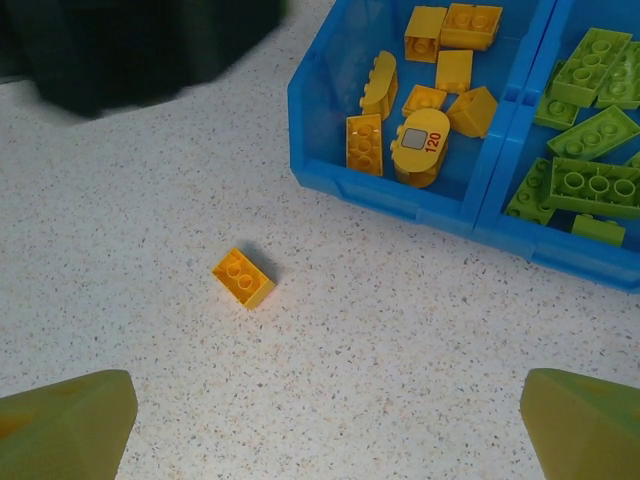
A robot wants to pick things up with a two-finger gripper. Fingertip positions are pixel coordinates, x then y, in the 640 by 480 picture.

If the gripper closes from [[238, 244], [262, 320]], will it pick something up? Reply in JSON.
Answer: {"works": true}

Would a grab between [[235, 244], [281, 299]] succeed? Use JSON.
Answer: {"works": true}

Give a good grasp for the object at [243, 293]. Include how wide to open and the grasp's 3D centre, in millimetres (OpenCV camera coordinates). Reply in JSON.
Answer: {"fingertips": [[227, 302], [267, 258]], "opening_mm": 53, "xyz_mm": [-67, 33, 355]}

